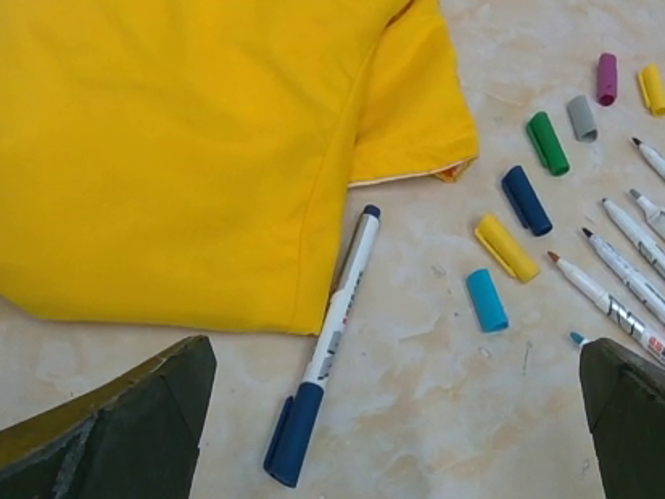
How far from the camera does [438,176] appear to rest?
0.344m

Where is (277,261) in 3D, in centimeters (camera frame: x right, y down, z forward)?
(-2.3, 0.5, 27.8)

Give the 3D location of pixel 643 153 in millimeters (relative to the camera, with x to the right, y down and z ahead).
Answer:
(198, -62, 386)

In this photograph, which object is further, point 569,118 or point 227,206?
point 569,118

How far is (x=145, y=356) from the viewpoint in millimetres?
265

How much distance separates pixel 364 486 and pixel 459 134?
18.5 cm

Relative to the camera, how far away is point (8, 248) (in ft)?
0.795

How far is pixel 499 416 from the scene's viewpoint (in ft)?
0.914

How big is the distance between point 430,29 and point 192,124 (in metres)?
0.173

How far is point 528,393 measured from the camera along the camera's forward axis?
0.942 feet

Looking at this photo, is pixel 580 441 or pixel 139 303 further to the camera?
pixel 580 441

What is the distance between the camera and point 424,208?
33.3 centimetres

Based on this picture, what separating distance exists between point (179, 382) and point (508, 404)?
0.194 meters

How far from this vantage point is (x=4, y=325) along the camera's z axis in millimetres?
262

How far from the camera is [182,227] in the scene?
0.262 meters

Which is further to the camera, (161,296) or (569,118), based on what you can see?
(569,118)

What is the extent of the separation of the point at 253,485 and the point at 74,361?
0.087m
